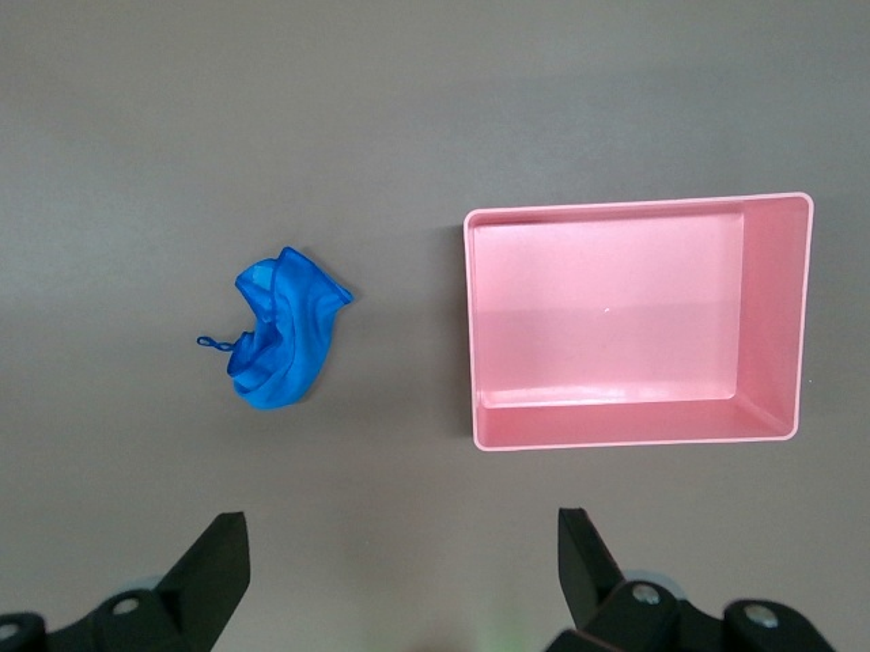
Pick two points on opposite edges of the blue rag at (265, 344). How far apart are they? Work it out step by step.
True span ≈ 17.2 cm
Endpoints: (235, 390), (316, 266)
Span in the image = sqrt((316 - 235)^2 + (390 - 266)^2) = 148 px
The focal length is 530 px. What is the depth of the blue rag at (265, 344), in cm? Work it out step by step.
Depth = focal length * true span / span in the image = 530 * 17.2 / 148 = 61.6 cm
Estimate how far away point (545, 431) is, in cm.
57.9
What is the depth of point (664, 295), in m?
0.596
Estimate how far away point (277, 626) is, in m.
0.703
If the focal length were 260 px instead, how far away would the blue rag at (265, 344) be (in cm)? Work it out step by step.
Depth = focal length * true span / span in the image = 260 * 17.2 / 148 = 30.2 cm
